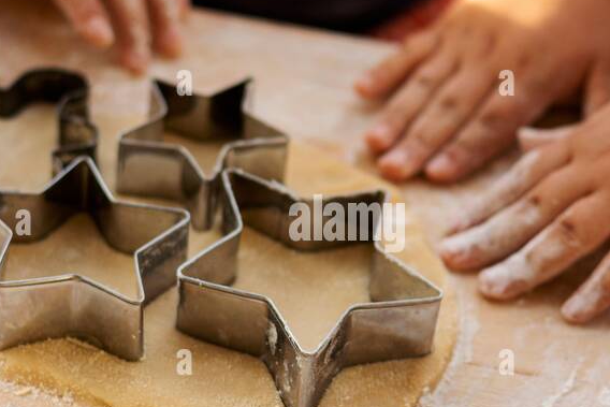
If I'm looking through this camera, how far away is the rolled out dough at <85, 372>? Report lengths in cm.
I'd estimate 65 cm.

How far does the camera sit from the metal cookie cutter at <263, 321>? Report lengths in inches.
Its depth is about 26 in.

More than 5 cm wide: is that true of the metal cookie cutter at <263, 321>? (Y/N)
Y

